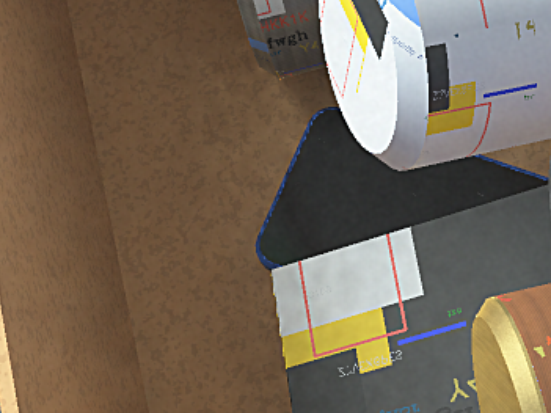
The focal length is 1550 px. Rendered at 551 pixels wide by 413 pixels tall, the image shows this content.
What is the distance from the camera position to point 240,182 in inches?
23.54

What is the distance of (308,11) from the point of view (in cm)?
55.3

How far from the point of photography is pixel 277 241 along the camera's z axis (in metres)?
0.578

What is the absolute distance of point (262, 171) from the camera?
0.598 metres

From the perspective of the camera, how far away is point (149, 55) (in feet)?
2.045

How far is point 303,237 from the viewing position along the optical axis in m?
0.577

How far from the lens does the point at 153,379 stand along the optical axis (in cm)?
57.6

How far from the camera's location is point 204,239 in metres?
0.592
